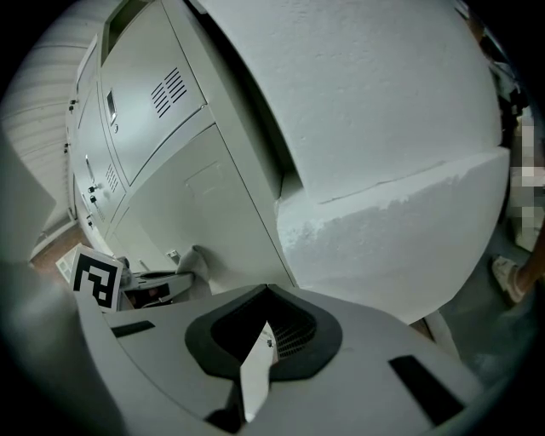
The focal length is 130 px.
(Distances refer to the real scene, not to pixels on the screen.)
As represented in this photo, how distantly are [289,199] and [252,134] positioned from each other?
107 mm

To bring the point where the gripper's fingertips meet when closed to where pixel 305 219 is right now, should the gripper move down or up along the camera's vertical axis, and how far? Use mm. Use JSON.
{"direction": "up", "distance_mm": 54}

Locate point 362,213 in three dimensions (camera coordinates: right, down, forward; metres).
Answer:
(0.074, -0.005, 0.091)

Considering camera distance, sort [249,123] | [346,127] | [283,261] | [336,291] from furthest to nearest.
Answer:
[283,261] > [249,123] > [336,291] > [346,127]

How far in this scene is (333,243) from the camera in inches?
4.25

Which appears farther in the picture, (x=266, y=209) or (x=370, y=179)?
(x=266, y=209)

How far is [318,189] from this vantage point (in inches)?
4.61

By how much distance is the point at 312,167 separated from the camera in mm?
108

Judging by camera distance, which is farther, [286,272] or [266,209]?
[286,272]

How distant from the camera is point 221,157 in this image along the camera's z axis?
157mm

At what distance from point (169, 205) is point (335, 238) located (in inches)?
10.03

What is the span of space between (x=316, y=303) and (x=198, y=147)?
214mm

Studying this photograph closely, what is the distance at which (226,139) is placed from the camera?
145 millimetres

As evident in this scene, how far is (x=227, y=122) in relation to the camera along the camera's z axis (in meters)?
0.135

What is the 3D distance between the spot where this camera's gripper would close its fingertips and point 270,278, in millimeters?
159

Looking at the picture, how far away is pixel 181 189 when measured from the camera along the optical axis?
0.584 feet

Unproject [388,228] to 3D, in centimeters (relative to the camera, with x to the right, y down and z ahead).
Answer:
(10.6, 0.8, 9.3)

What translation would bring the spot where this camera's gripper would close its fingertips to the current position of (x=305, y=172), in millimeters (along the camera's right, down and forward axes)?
(38, -96, 5)

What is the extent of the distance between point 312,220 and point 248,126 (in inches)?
5.99

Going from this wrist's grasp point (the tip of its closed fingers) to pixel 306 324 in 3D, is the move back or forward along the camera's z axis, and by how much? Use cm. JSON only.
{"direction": "back", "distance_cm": 5.0}

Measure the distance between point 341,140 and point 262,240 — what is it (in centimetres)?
17.3

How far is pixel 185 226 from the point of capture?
208 mm

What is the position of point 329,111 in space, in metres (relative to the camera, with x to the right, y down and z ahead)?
(0.048, -0.090, 0.082)

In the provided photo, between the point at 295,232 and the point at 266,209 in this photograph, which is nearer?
the point at 295,232

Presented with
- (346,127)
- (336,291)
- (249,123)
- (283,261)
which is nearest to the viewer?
(346,127)

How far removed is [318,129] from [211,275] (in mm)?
314

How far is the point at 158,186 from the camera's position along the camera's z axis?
0.581ft
